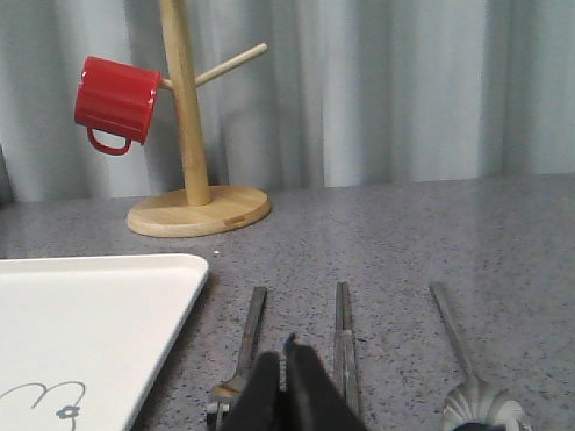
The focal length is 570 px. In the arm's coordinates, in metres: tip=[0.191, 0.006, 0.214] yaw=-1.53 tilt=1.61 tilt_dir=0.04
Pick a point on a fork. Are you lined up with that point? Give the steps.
Fork: pixel (224, 394)
Where the gripper would land, going straight down: below the picture
Offset right in the picture: about -0.037 m
Offset up in the picture: about 0.135 m
Picture right, in the arm's axes = (cos(yaw), sin(yaw)) = (cos(-1.53), sin(-1.53)) = (0.041, -0.999)
Picture up, in the arm's axes = (-sin(yaw), cos(yaw)) = (0.999, 0.041)
Move = offset right * picture right + offset up * picture up = -0.037 * (0.041, -0.999) + 0.135 * (0.999, 0.041) = (0.133, 0.042) m
New position = tip + move = (0.191, 0.006) + (0.133, 0.042) = (0.324, 0.048) m
Distance to move = sqrt(0.133^2 + 0.042^2) = 0.139 m
Lined up (within 0.02 m)? 0.139 >= 0.02, so no
